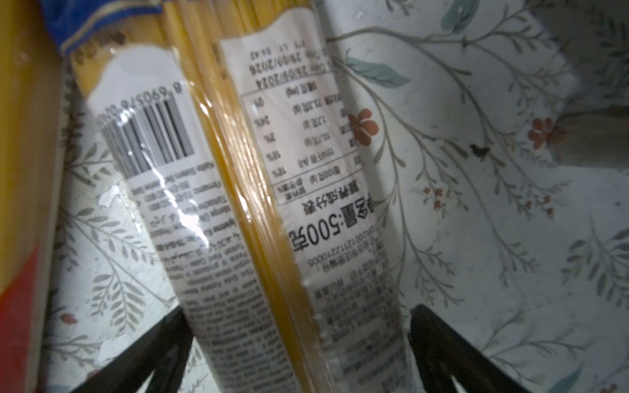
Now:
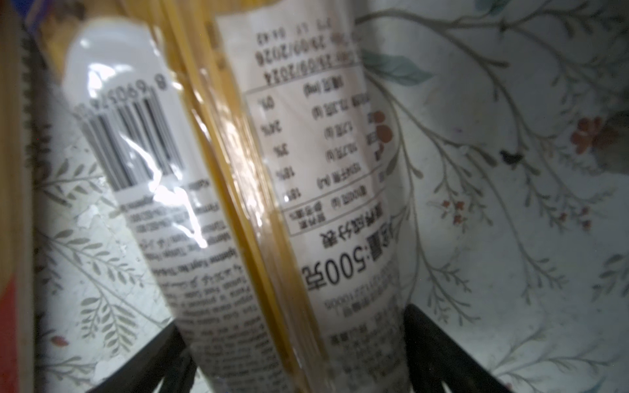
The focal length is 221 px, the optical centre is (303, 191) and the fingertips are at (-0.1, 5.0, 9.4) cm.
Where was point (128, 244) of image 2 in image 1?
[143, 223]
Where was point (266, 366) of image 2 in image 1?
[262, 326]
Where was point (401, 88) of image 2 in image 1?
[384, 90]
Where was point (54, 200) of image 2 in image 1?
[80, 180]
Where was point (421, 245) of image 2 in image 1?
[407, 229]
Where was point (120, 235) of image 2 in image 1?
[137, 214]
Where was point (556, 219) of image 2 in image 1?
[523, 206]
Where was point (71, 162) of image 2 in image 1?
[99, 146]
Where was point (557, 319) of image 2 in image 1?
[533, 302]
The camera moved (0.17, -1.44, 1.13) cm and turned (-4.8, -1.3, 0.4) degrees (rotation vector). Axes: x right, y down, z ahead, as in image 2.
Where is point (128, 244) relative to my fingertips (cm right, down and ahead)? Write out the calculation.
Match in image 1: (143, 223)
Lens distortion: small
Corrected for the turn = (143, 223) rotated by (4.8, 1.3, -0.4) degrees = (152, 205)
Parallax in y = 205 - 244 = -39 px
Pixels from centre = 205 - 191 = 14 px
Depth = (focal length * move down - pixels from centre * move ahead) / parallax = (221 * (-1.44) - 14 * 1.13) / (-39) = (-318.24 - 15.82) / (-39) = -334.06 / (-39) = 8.6 cm
Right of the camera ~ -6.8 cm
Down from the camera ~ 1.9 cm
Offset = (right, down, depth) - fingertips = (-6.8, 1.9, 8.6) - (-0.1, 5.0, 9.4) = (-6.7, -3.1, -0.8) cm
Is that point where the fingertips would close? no
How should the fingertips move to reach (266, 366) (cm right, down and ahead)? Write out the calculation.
Match in image 1: (262, 326)
Lens distortion: small
Corrected for the turn = (262, 326) rotated by (4.8, 1.3, -0.4) degrees = (270, 302)
Parallax in y = 302 - 366 = -64 px
Pixels from centre = 302 - 191 = 111 px
Depth = (focal length * move down - pixels from centre * move ahead) / parallax = (221 * (-1.44) - 111 * 1.13) / (-64) = (-318.24 - 125.43) / (-64) = -443.67 / (-64) = 6.9 cm
Right of the camera ~ -1.1 cm
Down from the camera ~ 5.2 cm
Offset = (right, down, depth) - fingertips = (-1.1, 5.2, 6.9) - (-0.1, 5.0, 9.4) = (-1.0, 0.2, -2.5) cm
Is that point where the fingertips would close? maybe
